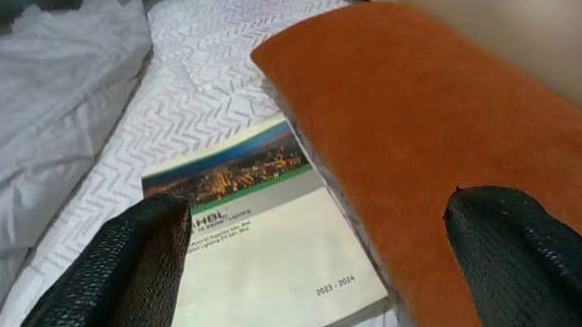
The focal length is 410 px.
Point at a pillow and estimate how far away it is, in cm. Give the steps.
Position in the image: (413, 115)
Endpoints: (366, 226), (571, 106)
Size in the image = sqrt((571 - 366)**2 + (226 - 106)**2) = 238 px
Physical size ~ 19.4 cm
Distance = focal length * physical size / size in the image = 410 * 19.4 / 238 = 33.4 cm
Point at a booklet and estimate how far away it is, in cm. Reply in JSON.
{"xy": [280, 269], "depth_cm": 38.5}
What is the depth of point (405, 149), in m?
0.337
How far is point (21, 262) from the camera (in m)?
0.438
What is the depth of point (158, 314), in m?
0.079
